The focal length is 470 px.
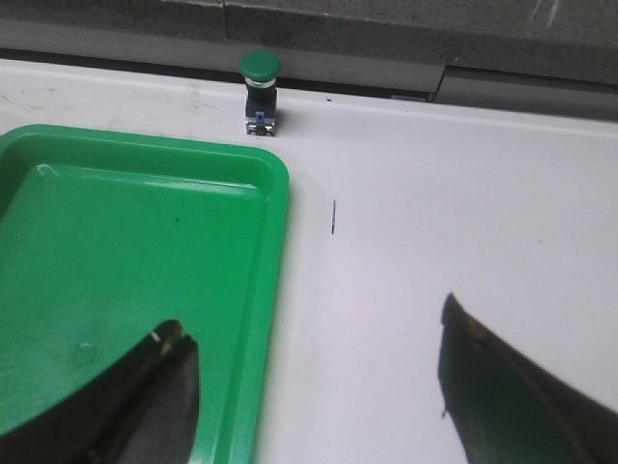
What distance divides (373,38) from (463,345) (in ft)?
1.374

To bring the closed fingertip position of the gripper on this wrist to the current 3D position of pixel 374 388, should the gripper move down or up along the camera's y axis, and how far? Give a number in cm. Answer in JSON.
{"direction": "down", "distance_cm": 9.0}

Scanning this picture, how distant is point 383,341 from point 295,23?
0.304 meters

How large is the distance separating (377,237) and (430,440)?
0.167 m

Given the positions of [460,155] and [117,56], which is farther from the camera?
[117,56]

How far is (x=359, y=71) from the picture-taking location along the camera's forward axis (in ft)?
1.695

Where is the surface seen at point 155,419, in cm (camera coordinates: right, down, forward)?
(-2.8, 3.8, 9.1)

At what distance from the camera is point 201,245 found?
406 millimetres

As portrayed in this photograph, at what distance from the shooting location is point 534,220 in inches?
17.59

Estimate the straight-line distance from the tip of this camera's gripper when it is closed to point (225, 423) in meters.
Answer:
0.239

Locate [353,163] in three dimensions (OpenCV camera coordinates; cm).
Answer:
(4.8, -5.7, 47.4)

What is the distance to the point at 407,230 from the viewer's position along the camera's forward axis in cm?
43.2

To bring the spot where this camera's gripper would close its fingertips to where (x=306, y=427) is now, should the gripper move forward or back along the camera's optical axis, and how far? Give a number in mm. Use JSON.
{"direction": "forward", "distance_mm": 212}

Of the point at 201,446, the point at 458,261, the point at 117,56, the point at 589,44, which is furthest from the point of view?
the point at 117,56

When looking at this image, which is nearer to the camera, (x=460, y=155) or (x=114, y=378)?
(x=114, y=378)

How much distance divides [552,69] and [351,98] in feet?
0.659

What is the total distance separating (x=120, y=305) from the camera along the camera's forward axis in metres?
0.369

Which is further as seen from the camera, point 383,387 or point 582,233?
point 582,233

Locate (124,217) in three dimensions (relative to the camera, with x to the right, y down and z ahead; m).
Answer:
(-0.159, -0.003, 0.416)

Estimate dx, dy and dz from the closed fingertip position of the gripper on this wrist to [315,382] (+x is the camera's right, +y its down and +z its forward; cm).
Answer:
(0.4, 8.5, 23.0)

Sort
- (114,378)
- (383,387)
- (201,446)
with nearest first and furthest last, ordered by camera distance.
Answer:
(114,378) → (201,446) → (383,387)

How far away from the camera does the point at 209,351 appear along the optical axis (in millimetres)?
354

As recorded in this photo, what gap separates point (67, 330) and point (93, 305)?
0.079 feet

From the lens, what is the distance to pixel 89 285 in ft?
1.237

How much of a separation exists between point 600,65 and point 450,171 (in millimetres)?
174

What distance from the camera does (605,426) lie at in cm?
6.7

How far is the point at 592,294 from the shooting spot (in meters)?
0.406
